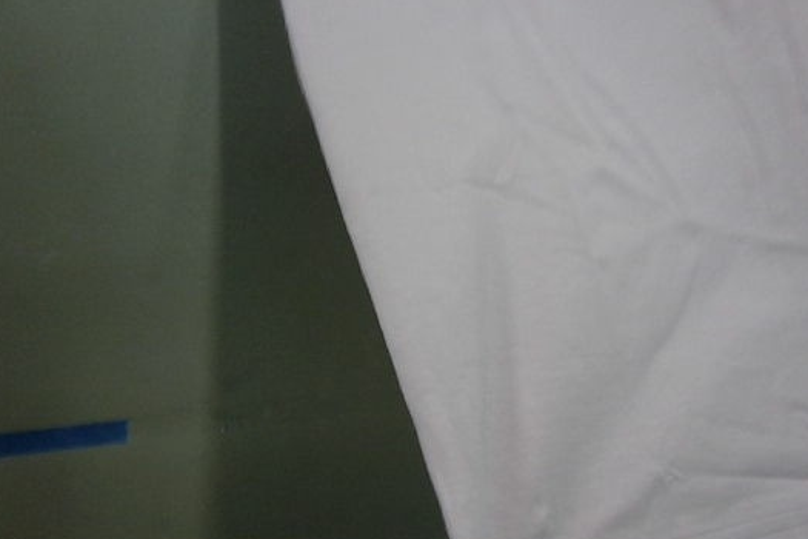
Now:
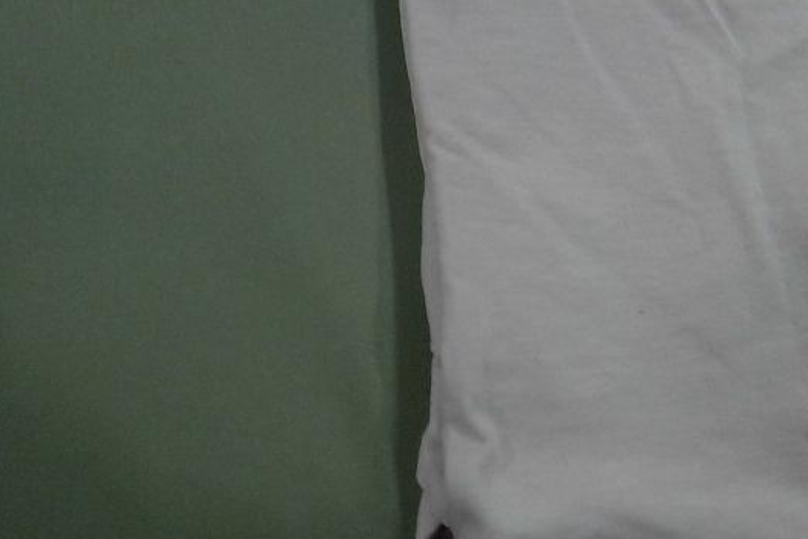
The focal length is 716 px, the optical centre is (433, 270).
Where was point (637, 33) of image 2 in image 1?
out of view
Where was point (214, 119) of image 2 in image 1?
out of view
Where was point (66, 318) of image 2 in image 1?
out of view
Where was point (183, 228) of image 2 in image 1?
out of view
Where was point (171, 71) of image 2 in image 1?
out of view
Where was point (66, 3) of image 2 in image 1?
out of view
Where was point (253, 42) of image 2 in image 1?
out of view
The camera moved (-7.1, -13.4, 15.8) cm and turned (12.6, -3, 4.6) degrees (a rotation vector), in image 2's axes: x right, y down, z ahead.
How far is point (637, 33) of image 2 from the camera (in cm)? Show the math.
Same point in image 1: out of view, so can't triangulate
Depth by eye ≈ 20.7 cm
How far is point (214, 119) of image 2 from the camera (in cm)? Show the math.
Same point in image 1: out of view, so can't triangulate
Depth by eye ≈ 19.1 cm
